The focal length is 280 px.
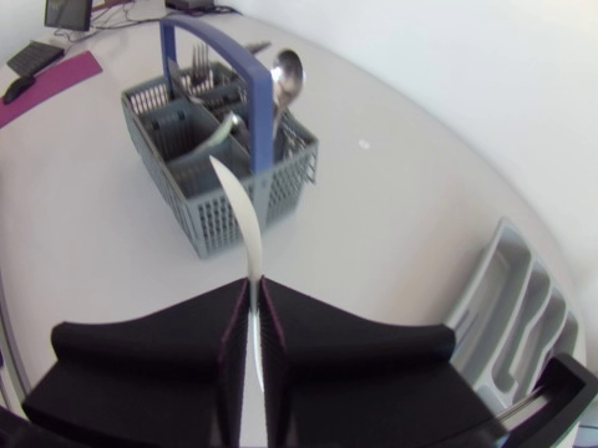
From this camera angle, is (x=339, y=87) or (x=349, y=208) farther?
(x=339, y=87)

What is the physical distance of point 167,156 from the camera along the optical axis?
34.2 centimetres

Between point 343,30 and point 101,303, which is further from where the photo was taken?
point 343,30

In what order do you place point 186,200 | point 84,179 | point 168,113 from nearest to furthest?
point 186,200, point 168,113, point 84,179

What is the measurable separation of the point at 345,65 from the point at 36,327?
0.838 m

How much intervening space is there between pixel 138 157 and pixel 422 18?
65.5 centimetres

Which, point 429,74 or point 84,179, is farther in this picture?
point 429,74

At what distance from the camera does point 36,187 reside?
312 millimetres

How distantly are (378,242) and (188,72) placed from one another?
0.350m

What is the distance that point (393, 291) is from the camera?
33.5 cm

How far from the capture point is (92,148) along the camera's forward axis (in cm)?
37.3

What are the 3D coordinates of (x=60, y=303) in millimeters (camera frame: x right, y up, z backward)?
(-280, -102, -240)

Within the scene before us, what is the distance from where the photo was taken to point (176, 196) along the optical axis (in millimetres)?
228

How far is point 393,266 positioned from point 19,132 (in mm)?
770

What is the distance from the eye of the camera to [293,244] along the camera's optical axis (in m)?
0.346

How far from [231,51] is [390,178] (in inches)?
13.24

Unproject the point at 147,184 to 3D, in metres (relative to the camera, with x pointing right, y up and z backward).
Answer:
(-0.211, 0.054, -0.354)

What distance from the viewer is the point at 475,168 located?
0.518 m

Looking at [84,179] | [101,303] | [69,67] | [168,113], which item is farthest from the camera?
[69,67]

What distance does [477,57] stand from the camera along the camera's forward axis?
0.440 m

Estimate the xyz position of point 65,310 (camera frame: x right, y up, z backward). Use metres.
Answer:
(-0.269, -0.109, -0.238)

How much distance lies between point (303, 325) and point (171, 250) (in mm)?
296

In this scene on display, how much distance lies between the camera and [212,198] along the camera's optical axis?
0.229m
